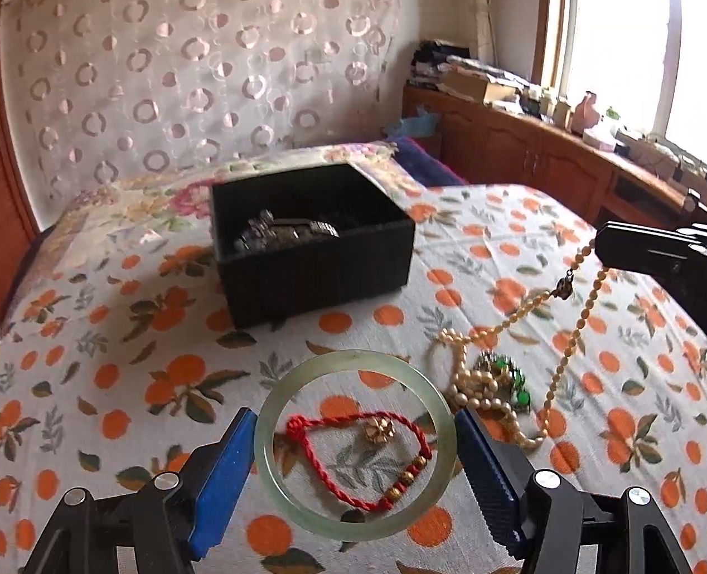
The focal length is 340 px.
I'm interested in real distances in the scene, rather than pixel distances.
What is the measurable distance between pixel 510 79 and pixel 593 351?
179.5 centimetres

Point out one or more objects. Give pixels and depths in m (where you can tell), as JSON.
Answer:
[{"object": "green brooch", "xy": [509, 380], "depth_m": 0.181}, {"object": "pale green jade bangle", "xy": [297, 391]}, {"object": "pearl necklace", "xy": [576, 330]}, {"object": "cluttered wooden cabinet", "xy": [553, 140], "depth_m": 1.168}, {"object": "red cord bracelet", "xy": [358, 458]}, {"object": "sheer patterned curtain", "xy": [191, 73], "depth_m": 1.482}]

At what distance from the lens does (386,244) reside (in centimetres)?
21.7

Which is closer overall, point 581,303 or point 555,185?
point 581,303

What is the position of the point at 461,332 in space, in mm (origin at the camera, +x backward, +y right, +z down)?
(-220, 72, 29)

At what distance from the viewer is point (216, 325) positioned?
21.9cm

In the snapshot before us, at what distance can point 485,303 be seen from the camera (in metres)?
0.242

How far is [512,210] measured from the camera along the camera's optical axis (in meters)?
0.374

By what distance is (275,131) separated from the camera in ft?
6.297

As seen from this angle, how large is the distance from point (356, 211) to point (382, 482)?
22.1 centimetres

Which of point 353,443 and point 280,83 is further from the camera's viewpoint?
point 280,83

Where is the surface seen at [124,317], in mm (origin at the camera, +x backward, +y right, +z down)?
(-223, -178, 19)

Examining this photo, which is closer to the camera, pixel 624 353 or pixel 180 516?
pixel 180 516

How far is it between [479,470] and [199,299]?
22.2 centimetres

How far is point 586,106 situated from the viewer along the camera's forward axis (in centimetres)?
112.5

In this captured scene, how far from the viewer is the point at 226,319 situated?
0.224 meters

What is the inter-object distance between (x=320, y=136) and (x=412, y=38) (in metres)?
0.934

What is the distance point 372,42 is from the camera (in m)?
1.727
